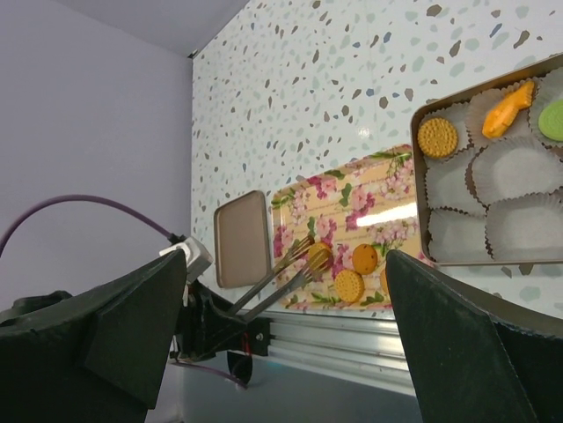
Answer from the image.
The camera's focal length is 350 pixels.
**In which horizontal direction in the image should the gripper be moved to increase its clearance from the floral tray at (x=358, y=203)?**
left

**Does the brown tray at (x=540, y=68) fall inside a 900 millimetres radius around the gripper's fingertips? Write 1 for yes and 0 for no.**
1

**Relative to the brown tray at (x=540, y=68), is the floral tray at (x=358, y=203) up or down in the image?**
down

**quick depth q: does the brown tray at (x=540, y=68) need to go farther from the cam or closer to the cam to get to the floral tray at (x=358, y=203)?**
farther

